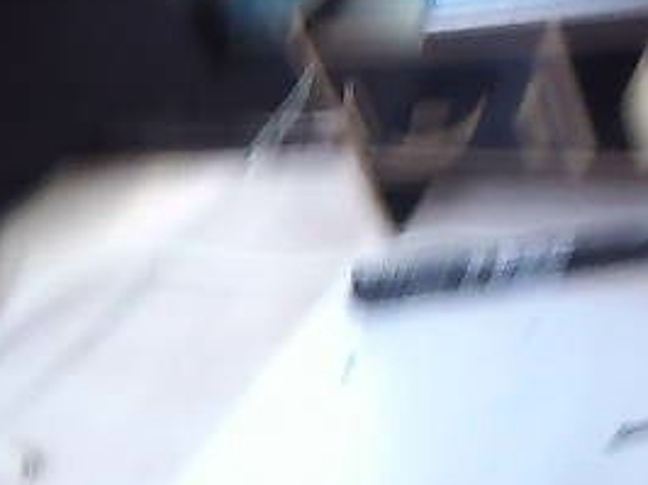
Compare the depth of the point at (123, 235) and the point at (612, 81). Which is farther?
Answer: the point at (123, 235)
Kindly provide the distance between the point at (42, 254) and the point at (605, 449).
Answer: 36.4 cm
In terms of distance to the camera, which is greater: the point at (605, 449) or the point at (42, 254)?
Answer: the point at (42, 254)
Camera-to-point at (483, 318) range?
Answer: 44.3 cm
